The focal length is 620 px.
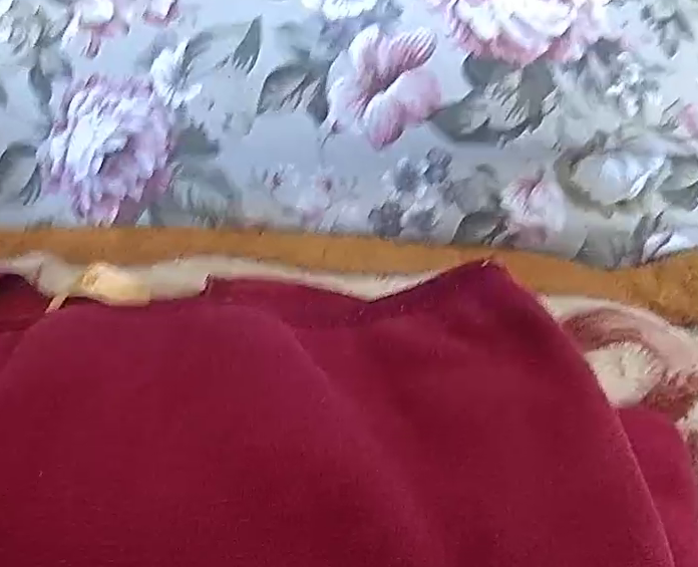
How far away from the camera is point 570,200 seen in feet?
1.092

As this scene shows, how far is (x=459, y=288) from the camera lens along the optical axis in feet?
0.675

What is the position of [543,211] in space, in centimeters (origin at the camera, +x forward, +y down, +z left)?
(33.6, -4.5, -10.8)

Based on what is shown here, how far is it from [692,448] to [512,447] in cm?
10.1

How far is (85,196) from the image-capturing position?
340 millimetres

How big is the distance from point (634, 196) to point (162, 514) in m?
0.310

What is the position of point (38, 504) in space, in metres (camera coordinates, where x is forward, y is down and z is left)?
(0.114, 0.045, 0.066)

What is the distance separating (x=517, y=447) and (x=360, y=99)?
0.227 m

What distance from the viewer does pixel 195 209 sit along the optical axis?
1.125 ft

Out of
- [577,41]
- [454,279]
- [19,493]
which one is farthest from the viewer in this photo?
[577,41]

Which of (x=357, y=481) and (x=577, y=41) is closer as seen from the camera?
(x=357, y=481)

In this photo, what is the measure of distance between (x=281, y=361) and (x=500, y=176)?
20.8 cm

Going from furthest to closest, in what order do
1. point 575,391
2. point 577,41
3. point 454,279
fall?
point 577,41 → point 454,279 → point 575,391

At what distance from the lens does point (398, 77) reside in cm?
32.3

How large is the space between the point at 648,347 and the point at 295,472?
17.9 centimetres

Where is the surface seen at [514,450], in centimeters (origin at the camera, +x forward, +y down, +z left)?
(14.5, 3.8, -4.2)

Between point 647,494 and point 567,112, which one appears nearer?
point 647,494

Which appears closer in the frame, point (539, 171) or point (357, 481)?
point (357, 481)

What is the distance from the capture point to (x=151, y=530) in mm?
114

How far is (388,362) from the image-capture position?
0.591 ft

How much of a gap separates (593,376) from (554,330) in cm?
2.1

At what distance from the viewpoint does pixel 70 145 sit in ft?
1.073

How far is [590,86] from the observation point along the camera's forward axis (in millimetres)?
319
